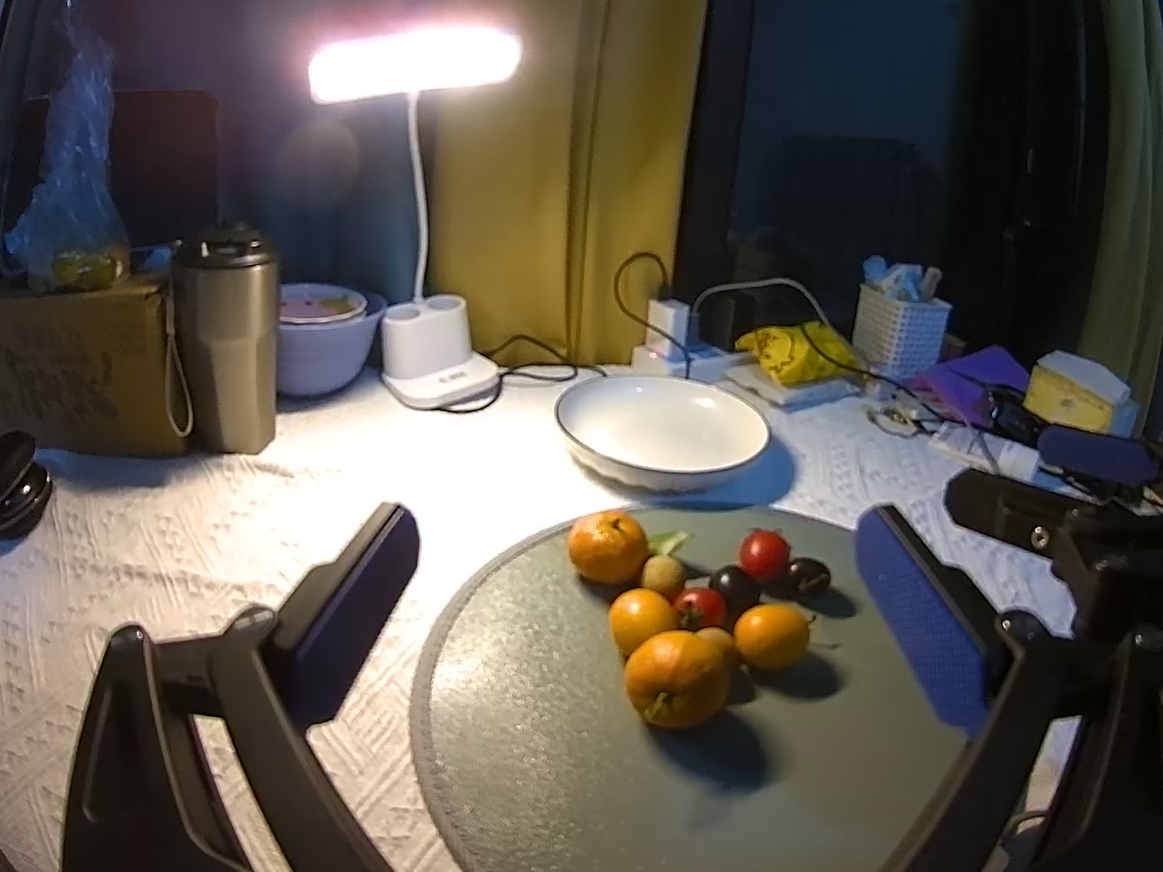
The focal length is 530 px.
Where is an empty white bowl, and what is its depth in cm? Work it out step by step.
Position in the image: (662, 429)
Opposite edges: (555, 421), (767, 446)
Size in pixels = √((767 - 555)² + (446 - 421)²) = 213 px
Actual size ≈ 17.3 cm
Distance = focal length · actual size / size in pixels = 530 · 17.3 / 213 = 43.0 cm
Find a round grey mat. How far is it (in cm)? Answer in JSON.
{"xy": [567, 791], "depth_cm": 15.5}
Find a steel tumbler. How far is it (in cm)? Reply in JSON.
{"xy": [225, 340], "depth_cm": 28.5}
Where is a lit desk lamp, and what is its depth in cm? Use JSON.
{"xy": [429, 348], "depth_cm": 48.2}
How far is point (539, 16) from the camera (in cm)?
40.8
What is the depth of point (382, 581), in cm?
8.7
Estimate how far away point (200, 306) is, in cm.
26.7
